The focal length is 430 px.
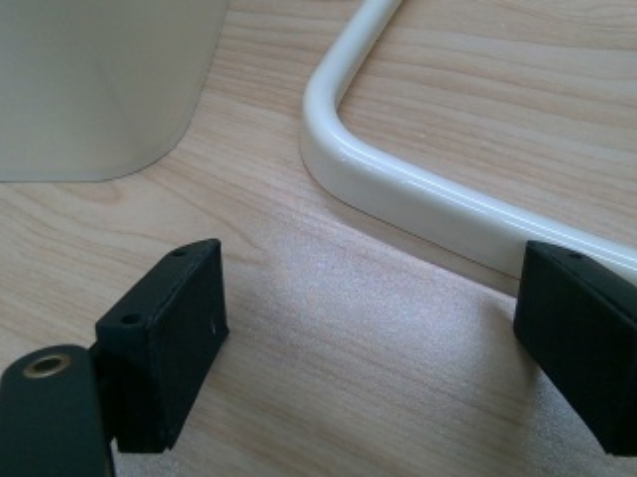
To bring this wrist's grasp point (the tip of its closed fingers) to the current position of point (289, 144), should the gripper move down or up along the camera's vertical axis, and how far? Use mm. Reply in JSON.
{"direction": "up", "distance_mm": 36}

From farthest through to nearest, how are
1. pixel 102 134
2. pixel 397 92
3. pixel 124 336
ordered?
pixel 397 92, pixel 102 134, pixel 124 336

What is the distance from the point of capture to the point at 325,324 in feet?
0.348

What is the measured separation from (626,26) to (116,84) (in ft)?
0.593

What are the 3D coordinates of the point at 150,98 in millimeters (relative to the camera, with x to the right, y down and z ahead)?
(-46, -39, 121)

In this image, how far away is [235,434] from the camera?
3.72 inches

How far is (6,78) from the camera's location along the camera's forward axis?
0.099 metres

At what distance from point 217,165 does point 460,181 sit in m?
0.073

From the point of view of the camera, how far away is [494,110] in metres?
0.140

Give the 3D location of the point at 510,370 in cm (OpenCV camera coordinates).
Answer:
(4.5, 3.1, 9.9)

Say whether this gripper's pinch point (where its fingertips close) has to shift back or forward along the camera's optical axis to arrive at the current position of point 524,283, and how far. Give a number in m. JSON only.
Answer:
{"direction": "back", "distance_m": 0.027}

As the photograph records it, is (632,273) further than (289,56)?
No

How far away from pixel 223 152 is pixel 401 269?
65 millimetres

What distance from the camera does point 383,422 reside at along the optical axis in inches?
3.73

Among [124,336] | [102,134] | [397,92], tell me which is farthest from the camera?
[397,92]

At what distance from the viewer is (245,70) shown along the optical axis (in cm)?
15.2

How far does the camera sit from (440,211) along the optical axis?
107mm

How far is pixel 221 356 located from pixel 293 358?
1.7 cm

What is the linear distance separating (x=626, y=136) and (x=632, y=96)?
20mm

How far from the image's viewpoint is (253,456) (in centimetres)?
9.2

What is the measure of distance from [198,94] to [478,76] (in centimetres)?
9.6

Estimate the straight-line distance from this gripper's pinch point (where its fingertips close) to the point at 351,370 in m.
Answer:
0.027

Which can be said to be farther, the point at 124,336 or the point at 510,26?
the point at 510,26

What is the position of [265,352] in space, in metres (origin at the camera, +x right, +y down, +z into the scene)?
(-0.012, 0.027, 0.103)

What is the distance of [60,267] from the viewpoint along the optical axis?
0.116 m

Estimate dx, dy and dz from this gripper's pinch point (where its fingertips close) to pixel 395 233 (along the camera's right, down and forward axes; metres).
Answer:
(0.008, -0.008, 0.006)

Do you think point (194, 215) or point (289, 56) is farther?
point (289, 56)
